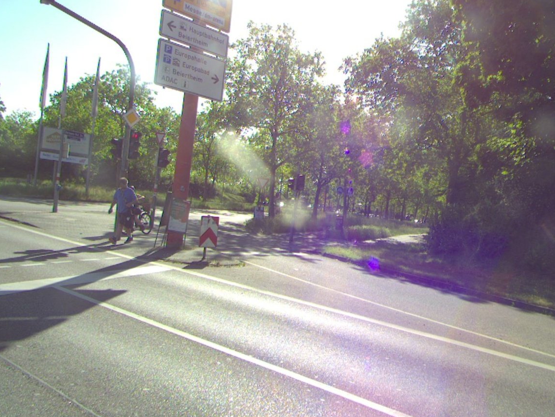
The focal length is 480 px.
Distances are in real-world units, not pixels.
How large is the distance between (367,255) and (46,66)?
2885 cm

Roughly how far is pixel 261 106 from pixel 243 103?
188 cm

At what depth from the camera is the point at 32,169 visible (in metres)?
67.6

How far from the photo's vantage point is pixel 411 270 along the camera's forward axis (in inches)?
546

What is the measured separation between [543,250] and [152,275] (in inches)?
423

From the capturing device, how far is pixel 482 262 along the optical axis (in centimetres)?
1458

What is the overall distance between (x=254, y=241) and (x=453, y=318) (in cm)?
1308

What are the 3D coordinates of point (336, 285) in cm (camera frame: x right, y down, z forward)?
(136, 168, 1079)

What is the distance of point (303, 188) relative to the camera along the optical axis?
22519 millimetres

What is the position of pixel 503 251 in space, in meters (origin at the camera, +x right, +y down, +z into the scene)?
(7.31, 1.34, 14.67)

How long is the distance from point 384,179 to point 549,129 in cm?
1823

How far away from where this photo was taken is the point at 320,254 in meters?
17.9

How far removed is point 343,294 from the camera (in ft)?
31.8

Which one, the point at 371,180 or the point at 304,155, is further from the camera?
the point at 304,155

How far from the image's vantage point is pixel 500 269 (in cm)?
1381

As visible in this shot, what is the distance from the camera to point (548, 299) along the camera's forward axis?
1053 cm

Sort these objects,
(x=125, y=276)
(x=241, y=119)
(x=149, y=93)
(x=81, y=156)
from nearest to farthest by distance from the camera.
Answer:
1. (x=125, y=276)
2. (x=241, y=119)
3. (x=81, y=156)
4. (x=149, y=93)

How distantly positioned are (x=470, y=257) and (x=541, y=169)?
438 centimetres

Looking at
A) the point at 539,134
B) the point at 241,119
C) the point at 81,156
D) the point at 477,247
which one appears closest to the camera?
the point at 539,134

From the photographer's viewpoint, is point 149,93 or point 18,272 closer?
point 18,272

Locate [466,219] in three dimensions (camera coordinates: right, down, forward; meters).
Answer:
(6.66, 0.37, 16.19)

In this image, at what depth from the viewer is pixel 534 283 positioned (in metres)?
12.3

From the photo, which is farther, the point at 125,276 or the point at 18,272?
the point at 125,276
